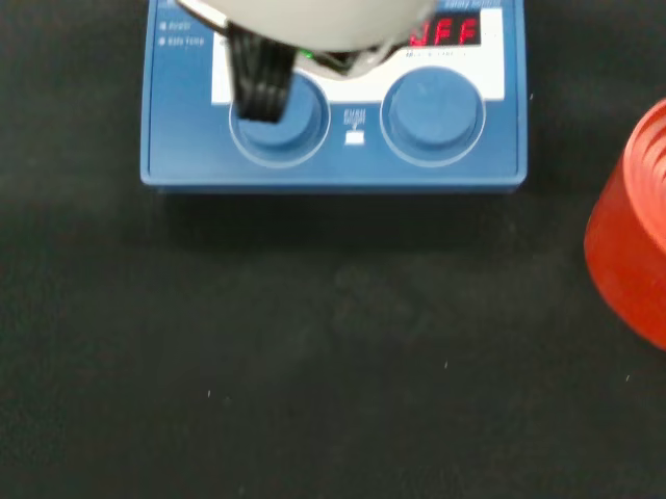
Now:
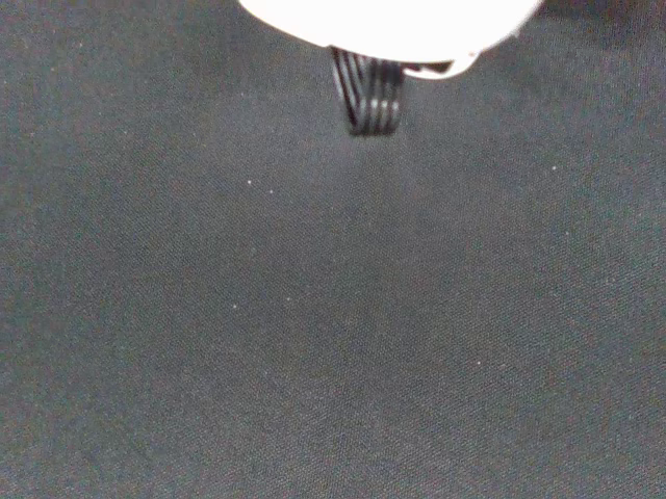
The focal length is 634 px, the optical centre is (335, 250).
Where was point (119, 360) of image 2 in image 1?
out of view
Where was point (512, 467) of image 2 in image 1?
out of view
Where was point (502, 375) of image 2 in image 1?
out of view
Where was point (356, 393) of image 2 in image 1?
out of view
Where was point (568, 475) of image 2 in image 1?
out of view
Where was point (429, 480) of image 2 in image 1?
out of view
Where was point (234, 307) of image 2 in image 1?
out of view
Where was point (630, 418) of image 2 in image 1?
out of view
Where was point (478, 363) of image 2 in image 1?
out of view
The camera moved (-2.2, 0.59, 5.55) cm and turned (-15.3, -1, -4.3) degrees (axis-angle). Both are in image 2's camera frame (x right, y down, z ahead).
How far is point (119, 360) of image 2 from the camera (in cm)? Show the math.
Match in image 1: out of view, so can't triangulate
Estimated depth ≈ 18.2 cm
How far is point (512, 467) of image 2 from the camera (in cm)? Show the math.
Match in image 1: out of view, so can't triangulate
Estimated depth ≈ 17.3 cm
